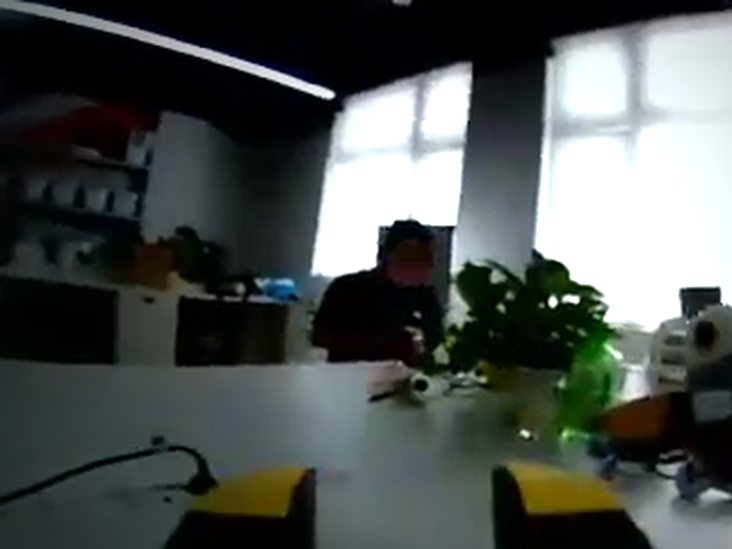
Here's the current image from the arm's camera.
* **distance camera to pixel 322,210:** 4.49 metres
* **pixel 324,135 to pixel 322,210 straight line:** 0.78 metres
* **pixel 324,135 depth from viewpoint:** 4.61 metres
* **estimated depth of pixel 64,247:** 2.54 metres
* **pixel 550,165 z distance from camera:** 2.72 metres
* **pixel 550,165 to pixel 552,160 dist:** 0.03 metres
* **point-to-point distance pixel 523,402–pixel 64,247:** 2.78 metres
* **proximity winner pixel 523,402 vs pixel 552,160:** Pixel 523,402
